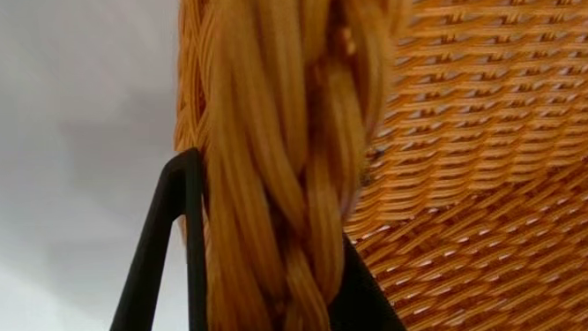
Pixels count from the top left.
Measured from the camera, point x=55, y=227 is 206 millimetres away.
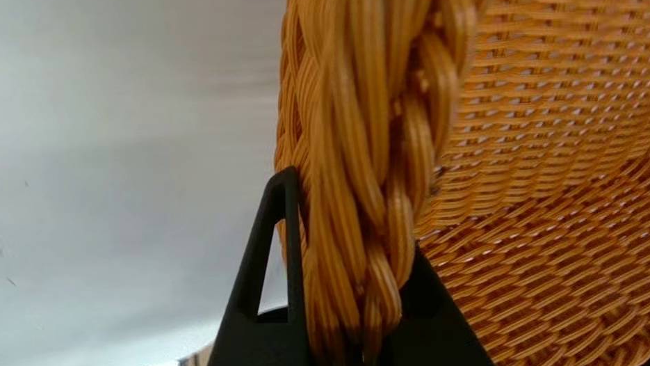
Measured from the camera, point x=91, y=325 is 215 millimetres away.
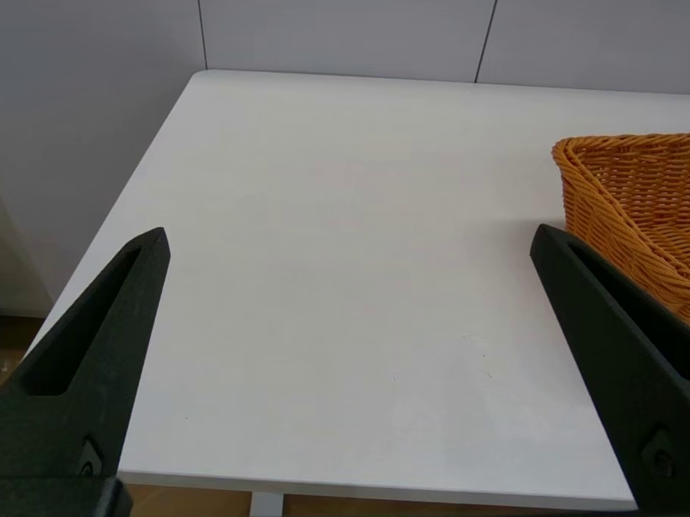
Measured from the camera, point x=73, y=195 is 851 millimetres away.
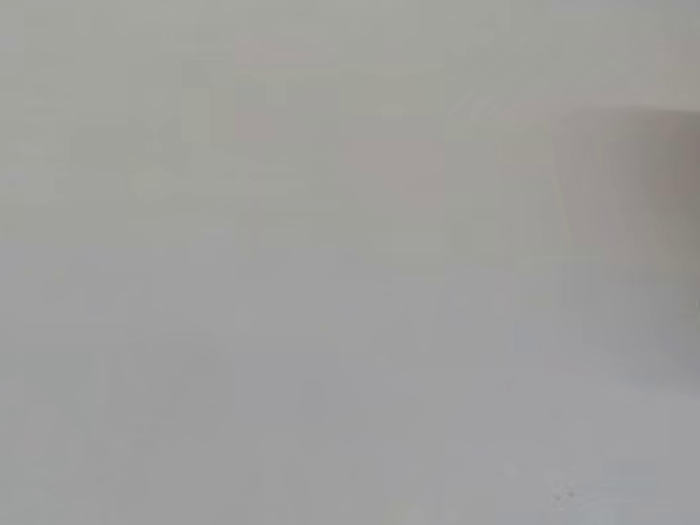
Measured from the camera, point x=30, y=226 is 446 millimetres away.
